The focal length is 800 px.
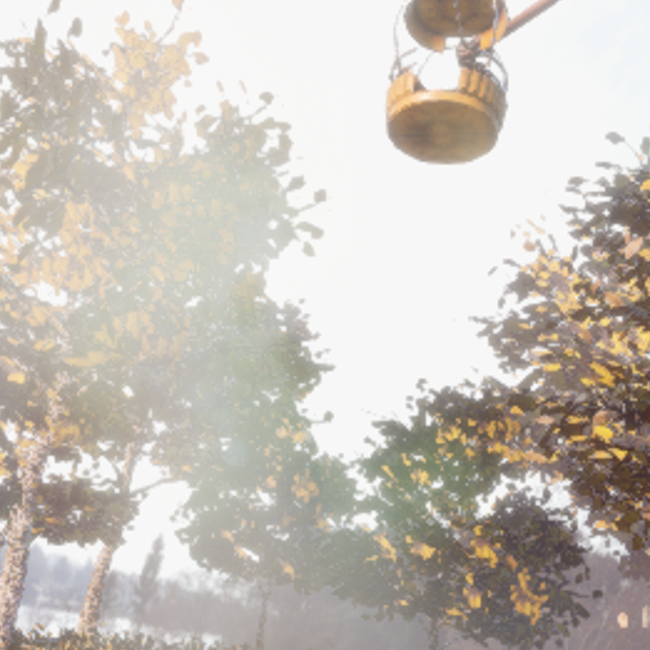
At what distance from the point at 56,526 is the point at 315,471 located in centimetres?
1318

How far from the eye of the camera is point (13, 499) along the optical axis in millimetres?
35553

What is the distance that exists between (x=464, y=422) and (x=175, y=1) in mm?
29490

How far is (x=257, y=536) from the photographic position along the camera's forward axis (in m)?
34.8

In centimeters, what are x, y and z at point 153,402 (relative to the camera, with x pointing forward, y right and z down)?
(3831, -834, 351)

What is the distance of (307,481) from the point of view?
37.7m

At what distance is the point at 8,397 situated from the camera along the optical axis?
37.4m

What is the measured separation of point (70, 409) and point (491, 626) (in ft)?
70.3

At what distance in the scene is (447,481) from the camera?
27.4 meters

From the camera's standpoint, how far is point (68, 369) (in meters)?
38.2

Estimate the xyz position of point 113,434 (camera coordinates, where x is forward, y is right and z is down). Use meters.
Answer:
(41.01, -10.95, 5.40)

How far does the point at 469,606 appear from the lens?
2522 cm

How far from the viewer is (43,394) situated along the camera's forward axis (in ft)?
119

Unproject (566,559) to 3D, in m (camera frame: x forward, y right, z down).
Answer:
(26.33, 7.52, 7.21)

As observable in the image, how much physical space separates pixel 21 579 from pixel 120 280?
14.5 m

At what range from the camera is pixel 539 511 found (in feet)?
86.8
